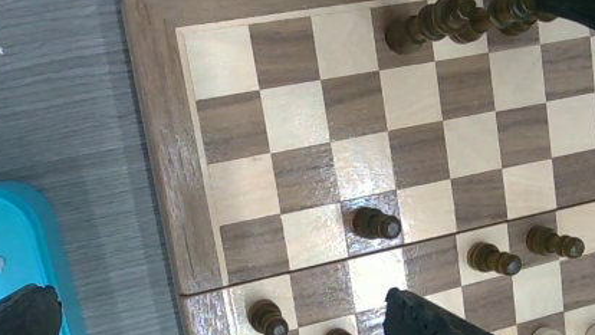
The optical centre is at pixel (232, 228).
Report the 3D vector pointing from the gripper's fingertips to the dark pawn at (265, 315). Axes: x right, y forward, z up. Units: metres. (0.019, 0.118, -0.023)
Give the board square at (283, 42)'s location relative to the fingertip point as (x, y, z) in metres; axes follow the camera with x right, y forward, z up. (0.027, 0.113, 0.105)
